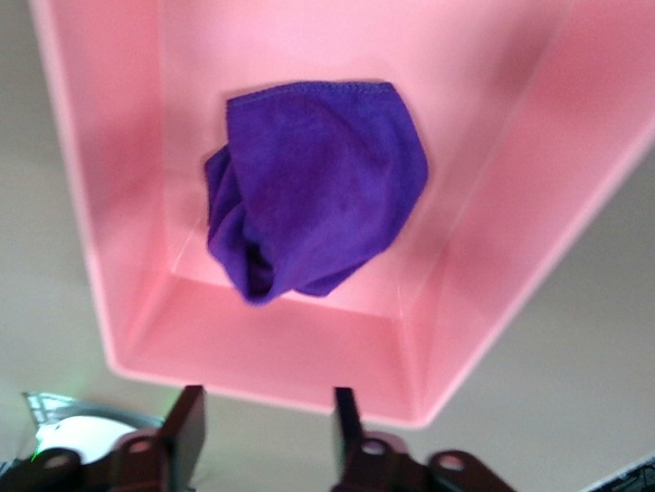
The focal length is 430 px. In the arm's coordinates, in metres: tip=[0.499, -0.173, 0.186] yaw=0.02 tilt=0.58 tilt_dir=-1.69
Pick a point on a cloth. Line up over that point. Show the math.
Cloth: at (314, 217)
Spot straight below the gripper: (299, 205)
Gap right in the image ≈ 0.010 m
Gap up in the image ≈ -0.007 m
Image right, in the arm's axes = (cos(yaw), sin(yaw)) = (cos(0.02), sin(0.02)) = (1.000, 0.020)
Image up, in the arm's axes = (-sin(yaw), cos(yaw)) = (-0.020, 1.000)
Move = gap right * image right + gap up * image up = 0.010 * (1.000, 0.020) + (-0.007) * (-0.020, 1.000) = (0.010, -0.007) m
Target = tip + move = (0.499, -0.173) + (0.010, -0.007) = (0.509, -0.180) m
Distance to move = sqrt(0.010^2 + (-0.007)^2) = 0.012 m
Lined up to begin with (within 0.02 m)? 0.012 < 0.02, so yes
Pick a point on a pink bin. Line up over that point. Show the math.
Pink bin: at (275, 375)
Spot straight below the gripper: (299, 205)
Gap right in the image ≈ -0.018 m
Gap up in the image ≈ -0.141 m
Image right, in the arm's axes = (cos(yaw), sin(yaw)) = (cos(0.02), sin(0.02)) = (1.000, 0.020)
Image up, in the arm's axes = (-sin(yaw), cos(yaw)) = (-0.020, 1.000)
Move = gap right * image right + gap up * image up = -0.018 * (1.000, 0.020) + (-0.141) * (-0.020, 1.000) = (-0.015, -0.141) m
Target = tip + move = (0.499, -0.173) + (-0.015, -0.141) = (0.484, -0.314) m
Distance to move = sqrt((-0.015)^2 + (-0.141)^2) = 0.142 m
Lined up to begin with (within 0.02 m)? 0.142 >= 0.02, so no
